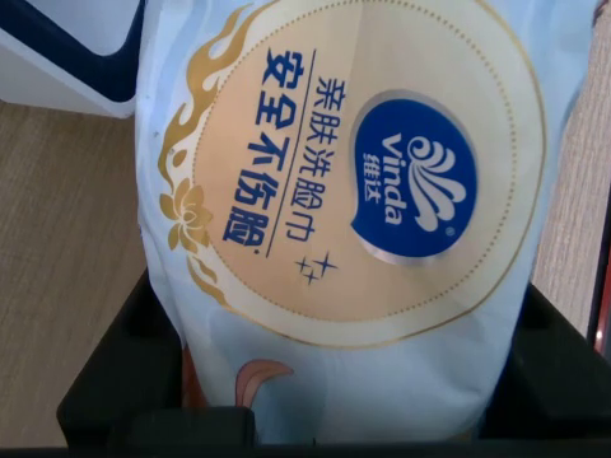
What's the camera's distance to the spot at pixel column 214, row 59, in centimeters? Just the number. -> 6.7
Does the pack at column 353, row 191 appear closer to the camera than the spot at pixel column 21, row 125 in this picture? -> yes
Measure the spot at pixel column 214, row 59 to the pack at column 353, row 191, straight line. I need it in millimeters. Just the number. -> 31
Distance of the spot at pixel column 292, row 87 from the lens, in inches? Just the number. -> 2.6
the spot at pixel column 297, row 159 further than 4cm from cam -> yes
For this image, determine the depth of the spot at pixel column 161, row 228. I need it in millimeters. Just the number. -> 74
